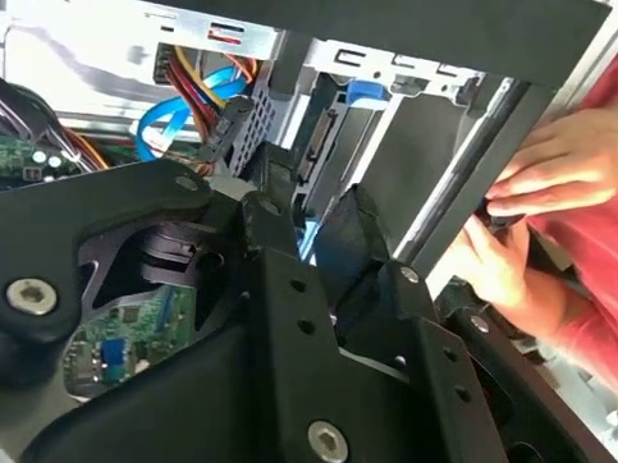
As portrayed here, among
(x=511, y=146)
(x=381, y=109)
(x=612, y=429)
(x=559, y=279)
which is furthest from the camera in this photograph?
(x=612, y=429)

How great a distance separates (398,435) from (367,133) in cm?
17.2

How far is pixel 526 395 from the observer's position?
0.345 feet

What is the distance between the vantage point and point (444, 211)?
25.9 centimetres

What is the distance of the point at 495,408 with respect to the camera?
0.108 m

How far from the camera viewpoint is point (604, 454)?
0.096 metres

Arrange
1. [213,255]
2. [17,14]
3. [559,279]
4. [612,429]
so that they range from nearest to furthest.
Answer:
[213,255]
[17,14]
[559,279]
[612,429]

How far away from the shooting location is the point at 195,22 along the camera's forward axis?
0.498 feet

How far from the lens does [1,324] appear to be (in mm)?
59

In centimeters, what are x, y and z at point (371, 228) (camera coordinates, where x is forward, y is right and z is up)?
(14.0, 1.7, 0.1)

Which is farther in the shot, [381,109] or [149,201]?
[381,109]

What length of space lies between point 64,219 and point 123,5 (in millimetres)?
89

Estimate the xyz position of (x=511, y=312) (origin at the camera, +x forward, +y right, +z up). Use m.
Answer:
(0.709, 0.273, -0.110)

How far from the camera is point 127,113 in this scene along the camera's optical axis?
13.54 inches

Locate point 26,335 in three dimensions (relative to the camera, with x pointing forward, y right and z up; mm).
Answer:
(60, -35, -13)

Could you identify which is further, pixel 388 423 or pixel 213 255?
pixel 213 255

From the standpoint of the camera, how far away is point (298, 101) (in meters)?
0.214

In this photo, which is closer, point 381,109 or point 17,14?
point 17,14

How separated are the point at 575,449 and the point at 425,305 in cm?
3.9

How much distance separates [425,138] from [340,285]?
0.587 ft

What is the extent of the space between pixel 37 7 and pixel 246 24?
0.061 metres

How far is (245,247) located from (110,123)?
28.4 centimetres

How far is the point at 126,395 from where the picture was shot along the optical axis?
0.064 meters
